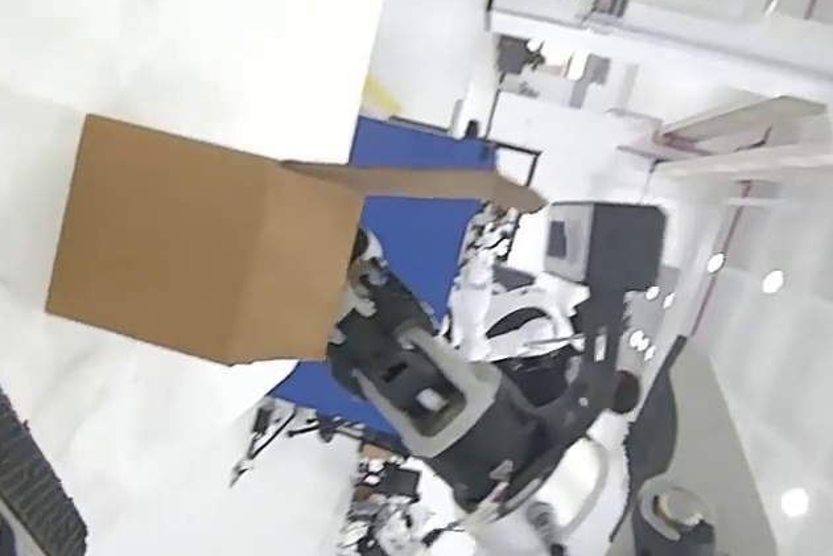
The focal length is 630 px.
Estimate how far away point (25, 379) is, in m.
0.246
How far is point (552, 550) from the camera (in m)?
0.273
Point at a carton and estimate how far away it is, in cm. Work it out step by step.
Pixel: (178, 262)
Edge pixels: (279, 357), (306, 165)
Size in pixels = sqrt((306 - 279)^2 + (357 - 165)^2) = 194 px
Physical size: about 7.6 cm
Distance from the camera = focal length * physical size / size in pixels = 630 * 7.6 / 194 = 24.7 cm
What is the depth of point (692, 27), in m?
6.002
